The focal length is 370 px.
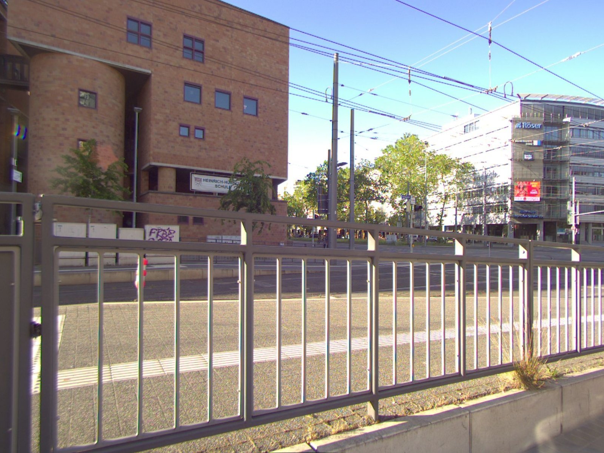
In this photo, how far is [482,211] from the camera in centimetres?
6668

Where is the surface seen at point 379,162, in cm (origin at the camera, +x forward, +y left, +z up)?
(7115, -1482, 1173)

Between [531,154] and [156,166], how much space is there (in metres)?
64.0

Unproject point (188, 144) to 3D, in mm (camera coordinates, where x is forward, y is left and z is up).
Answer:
(29555, 9038, 6269)

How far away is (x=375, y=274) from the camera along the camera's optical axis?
12400 mm

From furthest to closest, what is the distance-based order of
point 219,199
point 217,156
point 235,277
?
point 217,156
point 219,199
point 235,277

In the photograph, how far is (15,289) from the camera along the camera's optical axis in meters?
8.47

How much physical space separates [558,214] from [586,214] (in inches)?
225

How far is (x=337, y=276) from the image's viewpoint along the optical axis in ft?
38.2

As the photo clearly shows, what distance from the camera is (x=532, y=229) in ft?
237

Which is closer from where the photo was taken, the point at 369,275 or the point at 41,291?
the point at 41,291

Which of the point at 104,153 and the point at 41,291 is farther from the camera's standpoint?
the point at 104,153

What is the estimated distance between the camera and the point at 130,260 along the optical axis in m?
12.9

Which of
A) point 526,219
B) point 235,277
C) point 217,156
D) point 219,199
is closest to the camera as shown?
point 235,277

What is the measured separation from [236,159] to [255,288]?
2424 centimetres

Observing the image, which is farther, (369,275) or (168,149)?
(168,149)

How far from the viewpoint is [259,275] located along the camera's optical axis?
12.0 metres

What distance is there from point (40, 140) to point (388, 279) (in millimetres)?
25342

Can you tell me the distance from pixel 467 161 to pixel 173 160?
64844 millimetres

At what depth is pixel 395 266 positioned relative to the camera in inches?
620

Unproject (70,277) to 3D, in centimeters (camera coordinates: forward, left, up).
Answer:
(961, 600, -127)

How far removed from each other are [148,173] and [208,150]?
733 cm

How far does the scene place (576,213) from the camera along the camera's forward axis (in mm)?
66324
